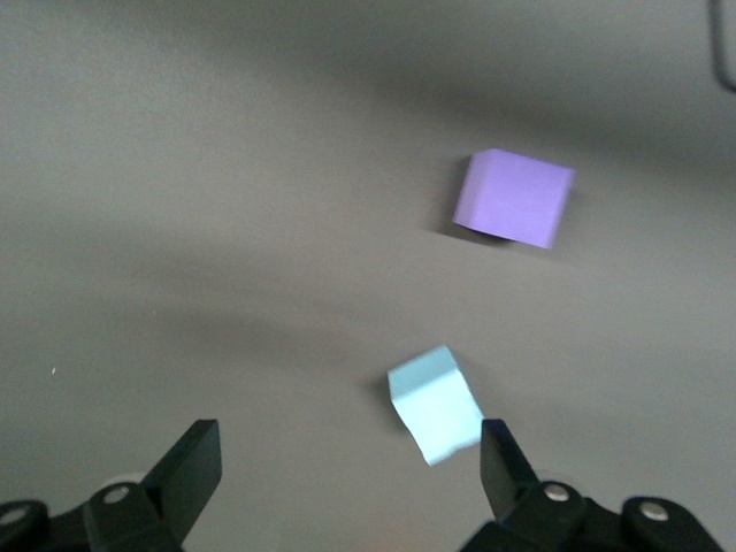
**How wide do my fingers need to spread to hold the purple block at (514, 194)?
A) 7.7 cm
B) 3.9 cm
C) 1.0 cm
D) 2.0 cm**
A

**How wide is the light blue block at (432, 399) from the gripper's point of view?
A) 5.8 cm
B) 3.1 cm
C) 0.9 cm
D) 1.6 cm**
A

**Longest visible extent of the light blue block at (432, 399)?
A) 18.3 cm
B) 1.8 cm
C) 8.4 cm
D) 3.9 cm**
C

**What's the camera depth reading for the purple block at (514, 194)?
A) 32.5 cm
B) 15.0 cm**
A

